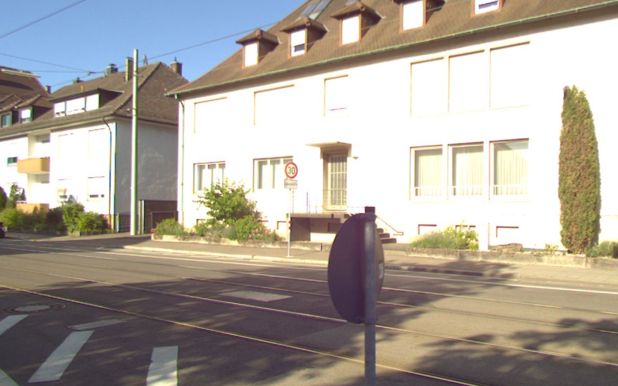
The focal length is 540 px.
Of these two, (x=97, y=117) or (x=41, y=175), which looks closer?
(x=97, y=117)

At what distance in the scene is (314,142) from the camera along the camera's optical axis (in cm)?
2185

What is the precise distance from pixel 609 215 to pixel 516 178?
3267 mm

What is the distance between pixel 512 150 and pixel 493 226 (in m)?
2.62

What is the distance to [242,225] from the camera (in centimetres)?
2329

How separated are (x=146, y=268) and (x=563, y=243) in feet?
38.7

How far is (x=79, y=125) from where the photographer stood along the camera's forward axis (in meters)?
36.4

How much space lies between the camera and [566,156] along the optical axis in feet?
50.6

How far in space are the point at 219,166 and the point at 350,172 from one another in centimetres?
870

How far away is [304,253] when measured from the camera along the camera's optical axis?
19040mm

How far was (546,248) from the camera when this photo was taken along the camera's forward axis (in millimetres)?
16636

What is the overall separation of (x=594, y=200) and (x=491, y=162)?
3.77 metres

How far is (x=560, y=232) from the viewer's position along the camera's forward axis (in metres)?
15.7

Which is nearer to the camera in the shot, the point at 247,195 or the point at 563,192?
the point at 563,192

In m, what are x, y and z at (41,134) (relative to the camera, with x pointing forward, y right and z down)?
(41.55, -19.73, -4.19)

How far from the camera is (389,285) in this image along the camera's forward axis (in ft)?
34.1

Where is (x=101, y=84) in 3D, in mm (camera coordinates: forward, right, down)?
(44406, -16421, -8462)

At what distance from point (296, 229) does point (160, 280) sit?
11.9 metres

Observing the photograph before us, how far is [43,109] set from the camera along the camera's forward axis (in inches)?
1722

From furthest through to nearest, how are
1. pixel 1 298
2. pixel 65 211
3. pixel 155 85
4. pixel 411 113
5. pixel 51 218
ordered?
pixel 155 85 > pixel 51 218 > pixel 65 211 > pixel 411 113 > pixel 1 298

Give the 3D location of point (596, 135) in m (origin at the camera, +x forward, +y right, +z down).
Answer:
(15.65, 8.64, -1.67)

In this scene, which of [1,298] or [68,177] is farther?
[68,177]

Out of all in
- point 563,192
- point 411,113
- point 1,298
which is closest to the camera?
point 1,298
